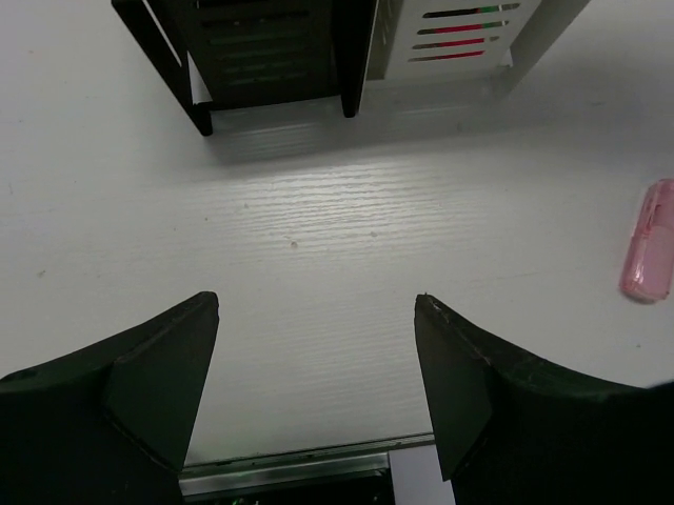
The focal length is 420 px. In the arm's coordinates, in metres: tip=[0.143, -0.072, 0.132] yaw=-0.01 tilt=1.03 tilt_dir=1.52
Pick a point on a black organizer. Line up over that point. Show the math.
Black organizer: at (264, 63)
Spot straight below the gripper: (311, 309)
Offset right in the image ≈ -0.027 m
Offset up in the image ≈ 0.137 m
Image right, in the arm's axes = (cos(yaw), sin(yaw)) = (cos(-0.01), sin(-0.01)) = (1.000, -0.010)
Image up, in the arm's axes = (-sin(yaw), cos(yaw)) = (0.010, 1.000)
Move = offset right * image right + offset up * image up = -0.027 * (1.000, -0.010) + 0.137 * (0.010, 1.000) = (-0.026, 0.137) m
Target = tip + move = (0.143, -0.072) + (-0.026, 0.137) = (0.117, 0.065) m
Length of the move = sqrt((-0.026)^2 + 0.137^2) = 0.139 m
Lined up to begin with (within 0.02 m)? 0.139 >= 0.02, so no
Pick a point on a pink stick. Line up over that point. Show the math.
Pink stick: at (648, 245)
Spot straight below the gripper: (311, 309)
Offset right in the image ≈ 0.224 m
Offset up in the image ≈ 0.042 m
Image right, in the arm's axes = (cos(yaw), sin(yaw)) = (cos(-0.01), sin(-0.01)) = (1.000, -0.010)
Image up, in the arm's axes = (-sin(yaw), cos(yaw)) = (0.010, 1.000)
Move = offset right * image right + offset up * image up = 0.224 * (1.000, -0.010) + 0.042 * (0.010, 1.000) = (0.224, 0.040) m
Target = tip + move = (0.143, -0.072) + (0.224, 0.040) = (0.367, -0.032) m
Length of the move = sqrt(0.224^2 + 0.040^2) = 0.228 m
Lined up to begin with (within 0.02 m)? 0.228 >= 0.02, so no
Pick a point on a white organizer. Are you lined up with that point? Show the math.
White organizer: at (453, 43)
Spot straight below the gripper: (311, 309)
Offset right in the image ≈ 0.080 m
Offset up in the image ≈ 0.150 m
Image right, in the arm's axes = (cos(yaw), sin(yaw)) = (cos(-0.01), sin(-0.01)) = (1.000, -0.010)
Image up, in the arm's axes = (-sin(yaw), cos(yaw)) = (0.010, 1.000)
Move = offset right * image right + offset up * image up = 0.080 * (1.000, -0.010) + 0.150 * (0.010, 1.000) = (0.082, 0.149) m
Target = tip + move = (0.143, -0.072) + (0.082, 0.149) = (0.225, 0.077) m
Length of the move = sqrt(0.082^2 + 0.149^2) = 0.170 m
Lined up (within 0.02 m)? 0.170 >= 0.02, so no
